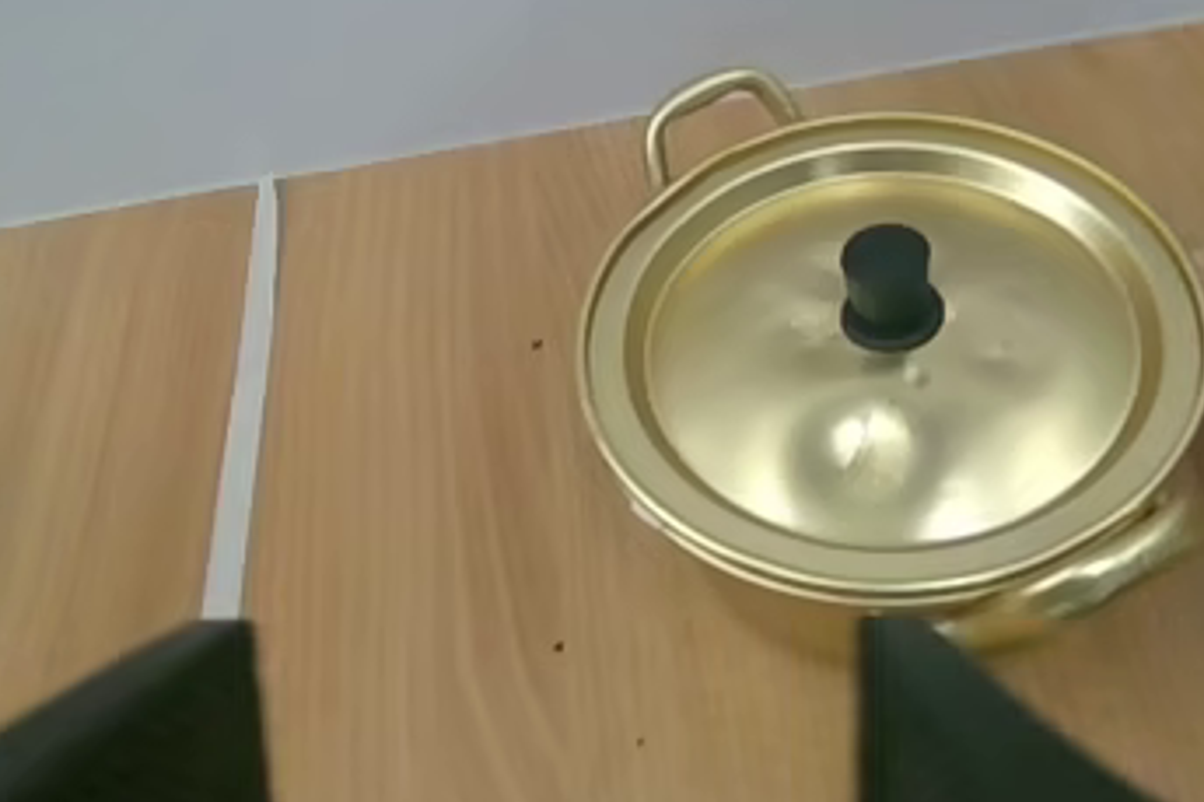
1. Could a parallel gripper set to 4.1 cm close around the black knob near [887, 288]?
Yep.
